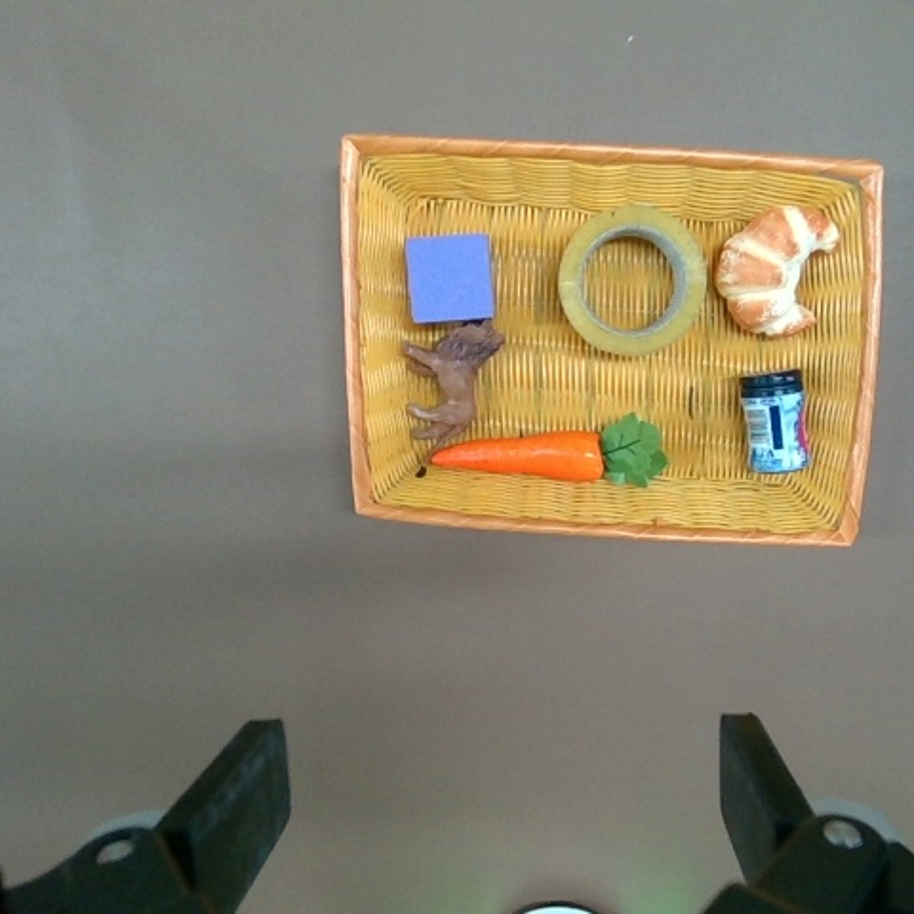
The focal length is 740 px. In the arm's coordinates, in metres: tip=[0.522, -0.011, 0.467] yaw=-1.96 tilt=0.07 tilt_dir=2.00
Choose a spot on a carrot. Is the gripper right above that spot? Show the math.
Carrot: at (553, 456)
Where the gripper would land: (561, 444)
Error right in the picture ≈ -0.006 m
Error up in the picture ≈ -0.009 m
Picture right, in the arm's axes = (cos(yaw), sin(yaw)) = (cos(-1.96), sin(-1.96)) = (-0.379, -0.925)
Picture up, in the arm's axes = (-sin(yaw), cos(yaw)) = (0.925, -0.379)
Move = error right · picture right + error up · picture up = -0.006 · (-0.379, -0.925) + (-0.009) · (0.925, -0.379) = (-0.006, 0.009) m
Target = tip + move = (0.522, -0.011) + (-0.006, 0.009) = (0.516, -0.002) m
Length of the move = √((-0.006)² + 0.009²) = 0.011 m
Lined up (within 0.02 m)? 0.011 < 0.02, so yes
